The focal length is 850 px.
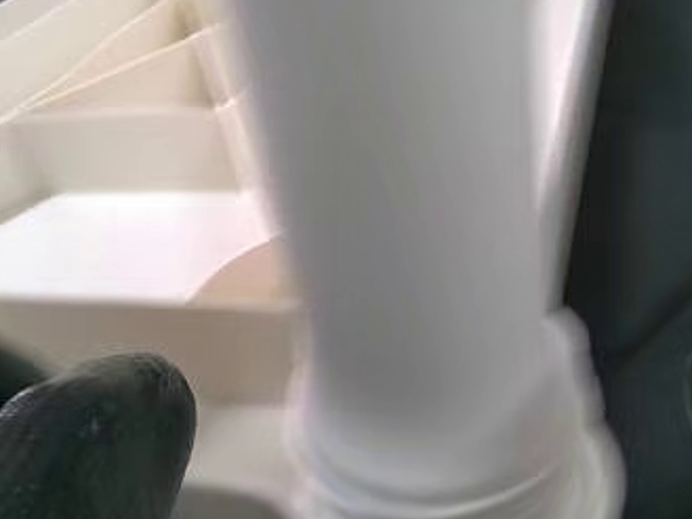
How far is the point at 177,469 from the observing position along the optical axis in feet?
0.318

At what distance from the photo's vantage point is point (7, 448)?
7.1 cm

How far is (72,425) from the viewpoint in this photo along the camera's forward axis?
0.076 meters

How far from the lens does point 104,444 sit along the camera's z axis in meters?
0.078

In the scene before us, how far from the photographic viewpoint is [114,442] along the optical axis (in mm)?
80
